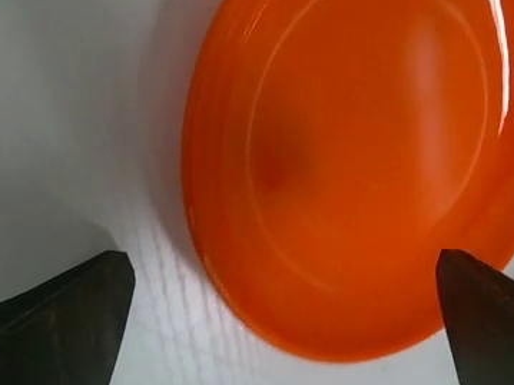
Q1. To line up with the orange plate at <378, 102>, should the gripper head left or head right?
A1. right

Q2. would the gripper's fingertips end up short of the orange plate at <378, 102> after going 29 millimeters forward? (Y/N)
A2. Y

